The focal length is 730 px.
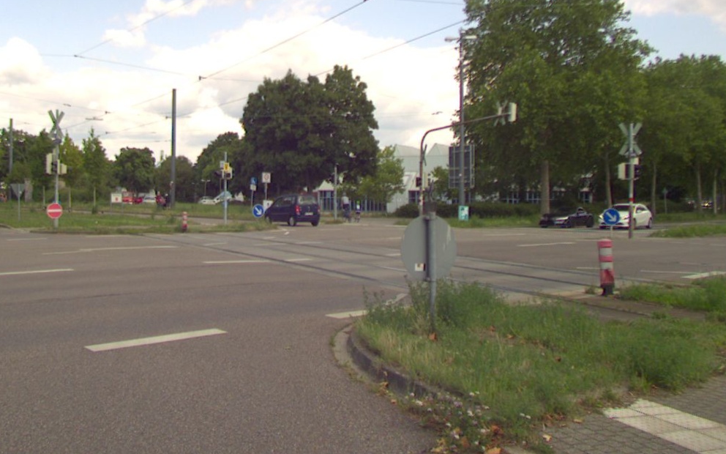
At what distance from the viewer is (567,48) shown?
51.8 meters

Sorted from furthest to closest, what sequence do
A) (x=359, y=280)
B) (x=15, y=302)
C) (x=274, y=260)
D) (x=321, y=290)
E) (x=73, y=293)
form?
(x=274, y=260)
(x=359, y=280)
(x=321, y=290)
(x=73, y=293)
(x=15, y=302)

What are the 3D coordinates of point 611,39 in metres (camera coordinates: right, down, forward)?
(16.36, -12.30, 52.19)

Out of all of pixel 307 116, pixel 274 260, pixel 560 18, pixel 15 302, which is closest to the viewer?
pixel 15 302

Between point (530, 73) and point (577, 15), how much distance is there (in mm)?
5136

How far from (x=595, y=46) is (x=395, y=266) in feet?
135

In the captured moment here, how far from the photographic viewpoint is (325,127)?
60.7 m

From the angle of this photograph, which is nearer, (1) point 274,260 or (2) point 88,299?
(2) point 88,299

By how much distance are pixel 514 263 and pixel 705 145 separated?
57698 millimetres

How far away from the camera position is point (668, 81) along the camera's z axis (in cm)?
7264

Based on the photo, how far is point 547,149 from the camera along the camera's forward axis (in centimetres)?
5317

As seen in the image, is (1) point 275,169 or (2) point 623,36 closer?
(2) point 623,36

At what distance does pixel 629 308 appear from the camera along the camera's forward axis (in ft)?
33.3

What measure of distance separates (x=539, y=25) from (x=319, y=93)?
18.2 metres

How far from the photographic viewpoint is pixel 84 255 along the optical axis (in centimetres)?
1704

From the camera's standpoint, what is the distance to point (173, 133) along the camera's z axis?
218 ft

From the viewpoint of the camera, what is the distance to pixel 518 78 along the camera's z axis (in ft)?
158

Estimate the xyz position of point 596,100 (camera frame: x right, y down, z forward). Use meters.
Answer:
(15.68, -8.55, 53.45)

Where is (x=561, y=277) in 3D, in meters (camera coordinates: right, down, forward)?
(3.64, 0.88, 14.75)

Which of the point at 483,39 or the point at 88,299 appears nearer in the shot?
the point at 88,299

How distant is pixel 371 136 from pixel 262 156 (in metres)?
9.88

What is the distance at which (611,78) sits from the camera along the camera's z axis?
47.7 metres

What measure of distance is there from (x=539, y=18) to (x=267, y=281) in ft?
144
